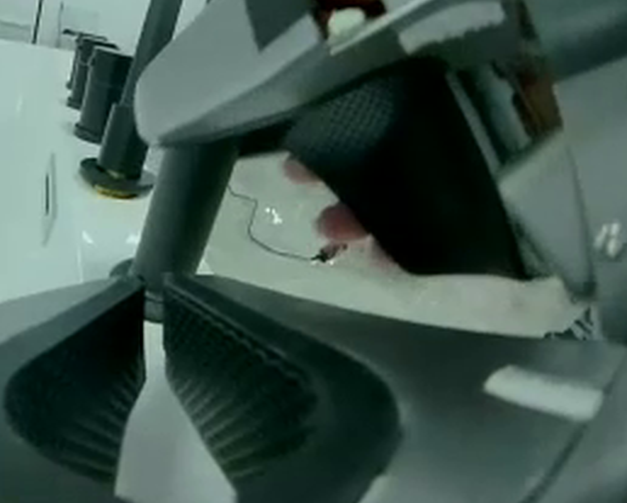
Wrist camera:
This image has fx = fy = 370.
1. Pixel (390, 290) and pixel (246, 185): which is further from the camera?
Pixel (246, 185)
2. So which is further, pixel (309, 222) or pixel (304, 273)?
Pixel (309, 222)
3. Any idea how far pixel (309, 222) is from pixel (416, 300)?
0.59 meters
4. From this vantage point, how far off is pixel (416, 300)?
1.56 meters
